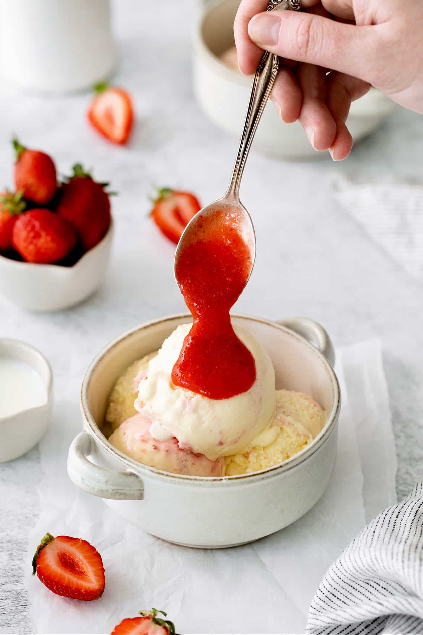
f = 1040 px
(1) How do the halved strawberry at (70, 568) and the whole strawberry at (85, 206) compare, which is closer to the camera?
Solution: the halved strawberry
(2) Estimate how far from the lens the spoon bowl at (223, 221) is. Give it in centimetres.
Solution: around 54.3 centimetres
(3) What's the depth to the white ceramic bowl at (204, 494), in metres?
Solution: around 0.476 metres
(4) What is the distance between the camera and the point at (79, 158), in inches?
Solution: around 32.7 inches
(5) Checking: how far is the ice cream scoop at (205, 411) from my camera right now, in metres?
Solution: around 0.505 metres
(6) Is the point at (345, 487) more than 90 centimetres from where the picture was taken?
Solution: no
